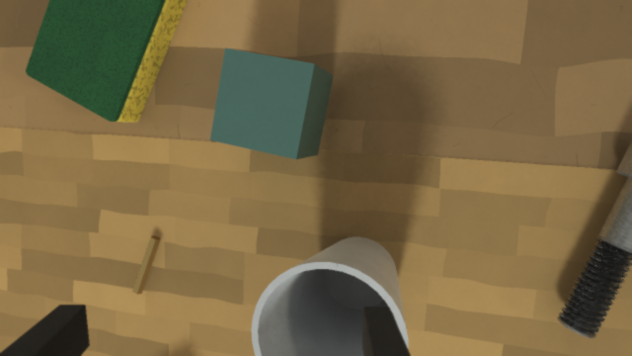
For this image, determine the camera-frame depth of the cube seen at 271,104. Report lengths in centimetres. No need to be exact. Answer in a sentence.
The distance between the lens and the cube seen at 271,104 is 24 cm.
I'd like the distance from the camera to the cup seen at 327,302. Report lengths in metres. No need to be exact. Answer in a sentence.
In camera coordinates, the cup seen at 327,302 has a depth of 0.28 m.
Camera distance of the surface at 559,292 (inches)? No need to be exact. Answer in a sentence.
The camera sees the surface at 559,292 at a depth of 10 in.
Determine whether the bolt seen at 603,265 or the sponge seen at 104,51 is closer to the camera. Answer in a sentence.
Of the sponge seen at 104,51 and the bolt seen at 603,265, the one nearer the lens is the bolt.
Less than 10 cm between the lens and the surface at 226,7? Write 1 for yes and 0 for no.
0
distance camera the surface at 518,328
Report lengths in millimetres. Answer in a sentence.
The camera sees the surface at 518,328 at a depth of 268 mm.
